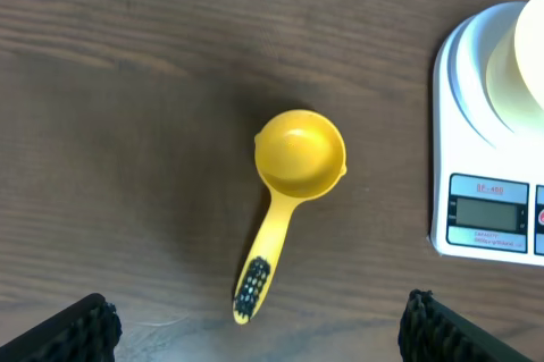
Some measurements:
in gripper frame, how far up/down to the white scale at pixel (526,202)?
down: 6.5 cm
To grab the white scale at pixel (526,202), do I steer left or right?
right
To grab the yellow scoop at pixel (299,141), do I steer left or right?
right
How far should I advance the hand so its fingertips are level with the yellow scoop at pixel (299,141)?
20.3 cm
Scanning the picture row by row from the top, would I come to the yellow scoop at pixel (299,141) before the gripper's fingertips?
yes
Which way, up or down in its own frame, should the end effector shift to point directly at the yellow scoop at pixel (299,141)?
down
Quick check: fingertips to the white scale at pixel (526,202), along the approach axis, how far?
18.2 cm
